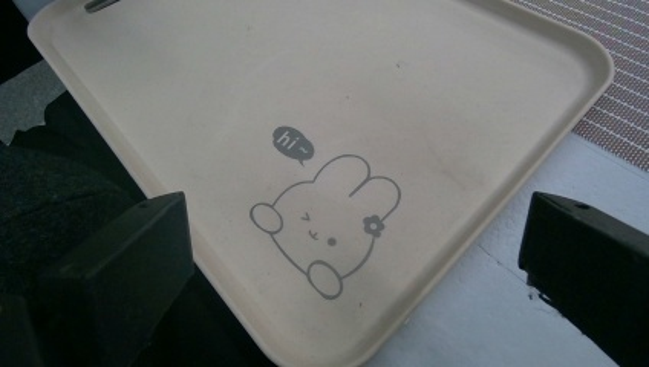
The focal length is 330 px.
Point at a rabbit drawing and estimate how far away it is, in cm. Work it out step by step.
Position in the image: (329, 222)
Edge pixels: (288, 258), (379, 176)
Apparent size = sqrt((379 - 288)^2 + (258 - 176)^2) = 122 px
Actual size: about 6.8 cm
Distance = focal length * actual size / apparent size = 330 * 6.8 / 122 = 18.4 cm
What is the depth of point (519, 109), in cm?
20.3
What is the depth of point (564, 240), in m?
0.076
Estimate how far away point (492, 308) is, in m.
0.155
